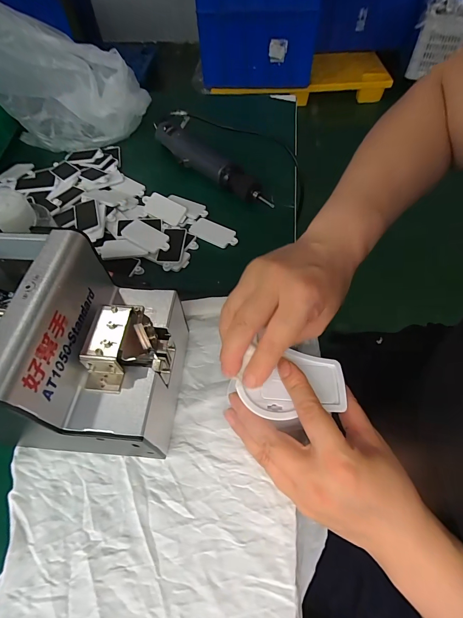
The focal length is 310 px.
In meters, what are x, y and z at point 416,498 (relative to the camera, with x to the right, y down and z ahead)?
(0.128, 0.131, 0.216)

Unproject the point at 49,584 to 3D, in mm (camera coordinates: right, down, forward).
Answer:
(-133, 200, 226)

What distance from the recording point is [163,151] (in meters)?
0.504

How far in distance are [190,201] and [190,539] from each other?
0.396 metres

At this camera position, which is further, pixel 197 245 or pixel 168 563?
pixel 197 245

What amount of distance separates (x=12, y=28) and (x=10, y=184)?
19.5 centimetres

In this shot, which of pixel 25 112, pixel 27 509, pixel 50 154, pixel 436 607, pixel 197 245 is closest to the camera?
pixel 436 607

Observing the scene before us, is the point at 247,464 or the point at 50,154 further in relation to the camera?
the point at 50,154

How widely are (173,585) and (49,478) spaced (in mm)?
132

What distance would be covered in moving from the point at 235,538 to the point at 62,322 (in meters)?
0.205

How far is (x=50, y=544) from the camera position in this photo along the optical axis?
0.240m

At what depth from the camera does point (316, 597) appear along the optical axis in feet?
1.153

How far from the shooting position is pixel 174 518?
24.7cm

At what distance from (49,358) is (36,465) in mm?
141

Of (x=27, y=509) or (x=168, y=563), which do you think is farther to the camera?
(x=27, y=509)

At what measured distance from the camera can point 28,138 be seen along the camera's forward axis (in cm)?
56.2

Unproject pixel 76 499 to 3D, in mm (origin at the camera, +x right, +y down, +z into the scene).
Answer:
(-128, 157, 256)

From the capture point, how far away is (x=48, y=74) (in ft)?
1.476

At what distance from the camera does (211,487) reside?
258 millimetres

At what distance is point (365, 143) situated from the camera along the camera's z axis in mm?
313

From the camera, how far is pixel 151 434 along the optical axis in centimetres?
27.8

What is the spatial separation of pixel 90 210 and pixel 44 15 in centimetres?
227.9

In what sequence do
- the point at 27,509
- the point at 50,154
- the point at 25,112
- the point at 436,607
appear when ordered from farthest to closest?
the point at 50,154, the point at 25,112, the point at 27,509, the point at 436,607
